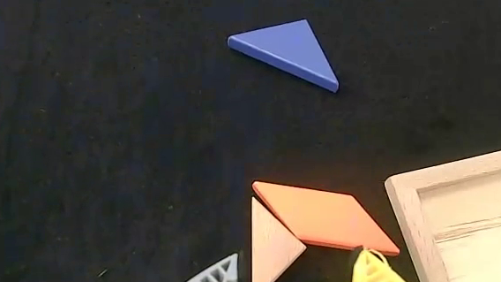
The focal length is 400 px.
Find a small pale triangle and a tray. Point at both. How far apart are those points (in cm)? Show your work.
Small pale triangle: at (271, 247), depth ~ 17.8 cm
Tray: at (484, 248), depth ~ 19.6 cm
Offset in the image plane ~ 10.4 cm
Depth offset = 19.6 - 17.8 = 1.8 cm
Straight-line distance = sqrt(offset in the image plane**2 + depth offset**2) = sqrt(10.4**2 + 1.8**2) = 10.6 cm
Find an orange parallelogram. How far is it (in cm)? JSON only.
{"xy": [325, 217], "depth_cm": 18.9}
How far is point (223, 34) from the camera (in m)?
0.23
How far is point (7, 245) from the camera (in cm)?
17.8
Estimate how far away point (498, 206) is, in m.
0.20
